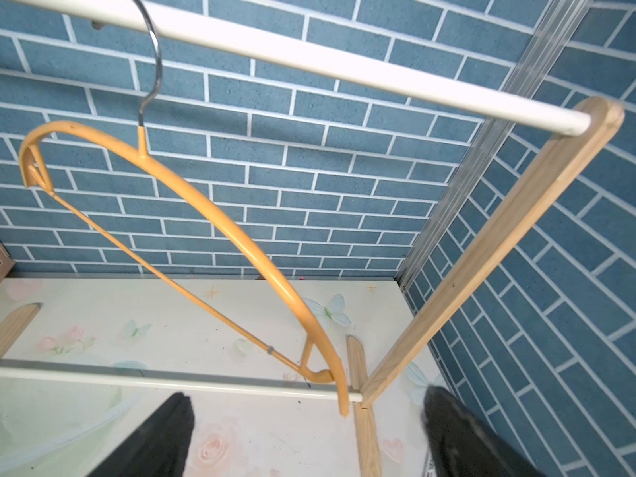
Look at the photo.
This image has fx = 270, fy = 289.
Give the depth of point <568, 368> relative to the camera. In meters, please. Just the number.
0.406
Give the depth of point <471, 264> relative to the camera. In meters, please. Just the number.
0.264
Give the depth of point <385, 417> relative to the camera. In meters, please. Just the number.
0.471
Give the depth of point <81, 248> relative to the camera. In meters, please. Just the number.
0.508
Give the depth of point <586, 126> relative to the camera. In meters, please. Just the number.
0.182
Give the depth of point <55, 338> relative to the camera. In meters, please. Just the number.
0.425
